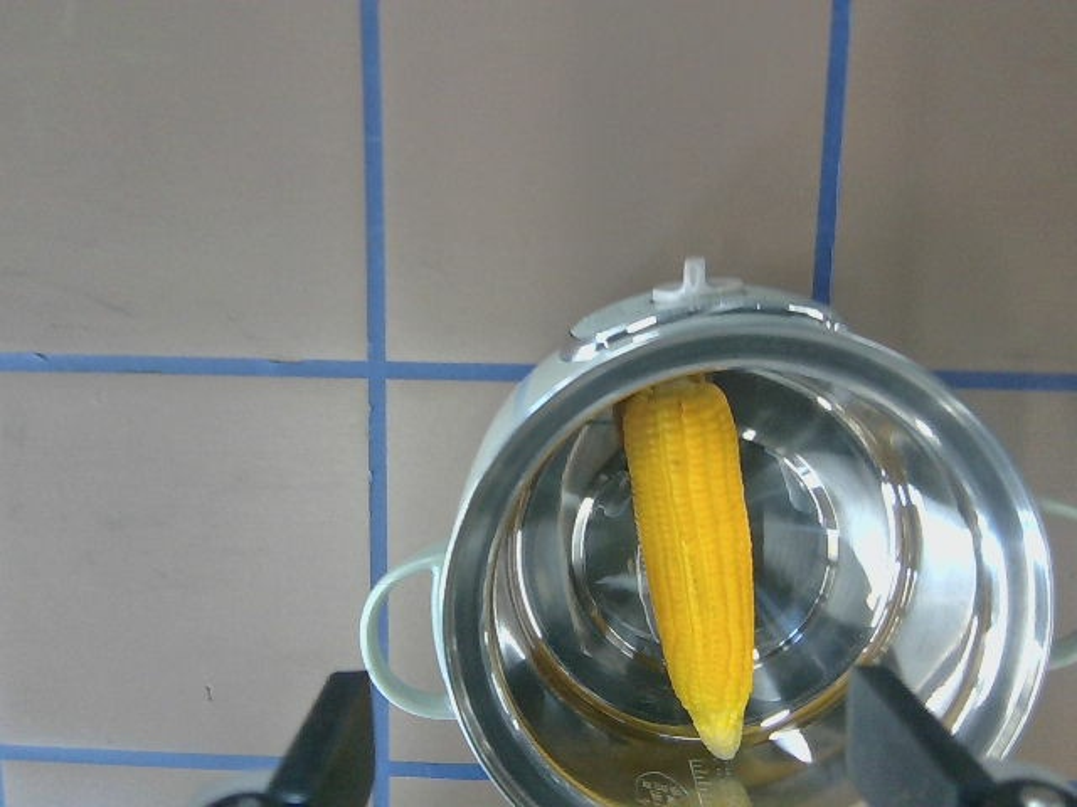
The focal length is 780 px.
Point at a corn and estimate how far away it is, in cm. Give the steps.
Location: (679, 424)
Opposite edges: (649, 577), (751, 561)
Apparent span = √((751 - 649)² + (577 - 561)²) = 103 px
Real span ≈ 4.5 cm
Distance = focal length · real span / apparent span = 780 · 4.5 / 103 = 34.1 cm
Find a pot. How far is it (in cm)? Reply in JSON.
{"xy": [902, 559], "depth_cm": 37.0}
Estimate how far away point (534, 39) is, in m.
0.40
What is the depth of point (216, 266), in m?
0.42
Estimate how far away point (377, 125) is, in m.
0.40
